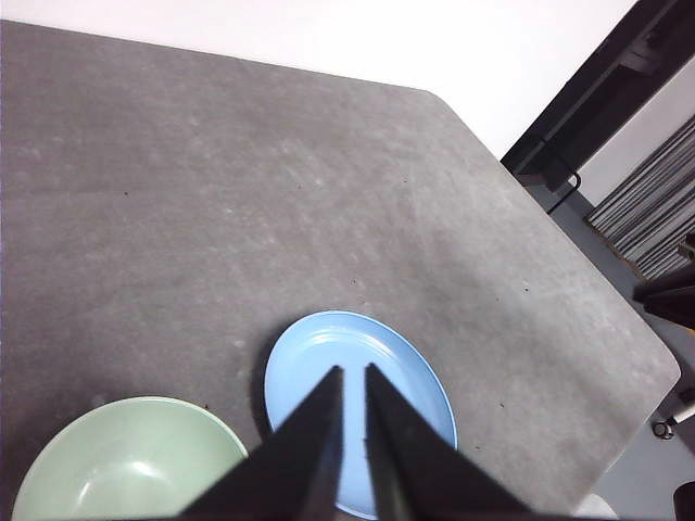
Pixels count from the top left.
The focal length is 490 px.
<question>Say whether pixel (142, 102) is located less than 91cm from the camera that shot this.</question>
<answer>Yes</answer>
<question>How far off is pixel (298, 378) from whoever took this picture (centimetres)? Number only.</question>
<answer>45.7</answer>
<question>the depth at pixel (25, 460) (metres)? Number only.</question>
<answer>0.323</answer>
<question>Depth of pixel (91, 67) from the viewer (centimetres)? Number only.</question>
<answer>60.4</answer>
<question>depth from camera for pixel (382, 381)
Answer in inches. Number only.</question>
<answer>4.4</answer>
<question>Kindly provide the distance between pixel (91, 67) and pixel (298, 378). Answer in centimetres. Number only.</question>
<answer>46.1</answer>
